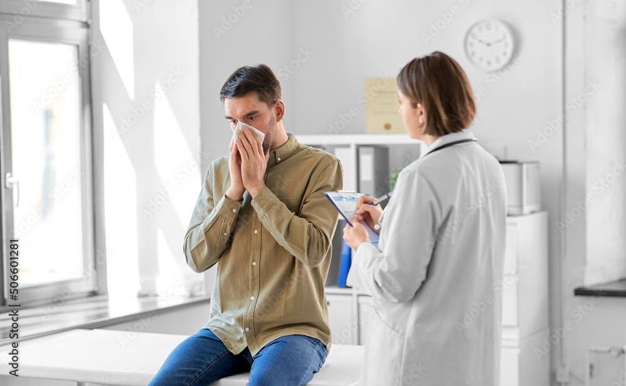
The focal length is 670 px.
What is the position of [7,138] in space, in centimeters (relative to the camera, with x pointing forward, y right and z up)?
(289, -131, 24)

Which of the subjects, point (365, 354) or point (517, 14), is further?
point (517, 14)

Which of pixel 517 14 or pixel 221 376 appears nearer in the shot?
pixel 221 376

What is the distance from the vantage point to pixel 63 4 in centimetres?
315

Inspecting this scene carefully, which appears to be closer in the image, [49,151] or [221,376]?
[221,376]

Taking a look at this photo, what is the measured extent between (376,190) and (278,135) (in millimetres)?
1883

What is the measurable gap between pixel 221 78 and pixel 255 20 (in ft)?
1.72

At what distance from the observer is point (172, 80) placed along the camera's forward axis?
10.8ft

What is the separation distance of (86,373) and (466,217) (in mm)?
1295

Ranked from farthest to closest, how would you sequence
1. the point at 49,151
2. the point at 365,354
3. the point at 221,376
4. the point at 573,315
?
the point at 573,315 > the point at 49,151 > the point at 221,376 > the point at 365,354

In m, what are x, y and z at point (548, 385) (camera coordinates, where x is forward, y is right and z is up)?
(3.71, 1.30, -1.06)

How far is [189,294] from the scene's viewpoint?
10.8 feet

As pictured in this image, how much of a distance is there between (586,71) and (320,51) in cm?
159

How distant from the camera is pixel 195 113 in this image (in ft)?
10.9

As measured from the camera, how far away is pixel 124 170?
10.8ft

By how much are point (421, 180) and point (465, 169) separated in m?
0.11

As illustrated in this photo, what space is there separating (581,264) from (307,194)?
236cm

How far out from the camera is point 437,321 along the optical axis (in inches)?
55.2

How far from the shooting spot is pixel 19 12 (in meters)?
2.95

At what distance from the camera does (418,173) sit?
1387 millimetres

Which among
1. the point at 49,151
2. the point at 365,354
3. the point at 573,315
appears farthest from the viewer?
the point at 573,315

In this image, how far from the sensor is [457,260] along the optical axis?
4.60 ft

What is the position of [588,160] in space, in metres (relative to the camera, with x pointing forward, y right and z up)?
(3.67, 1.50, 0.18)
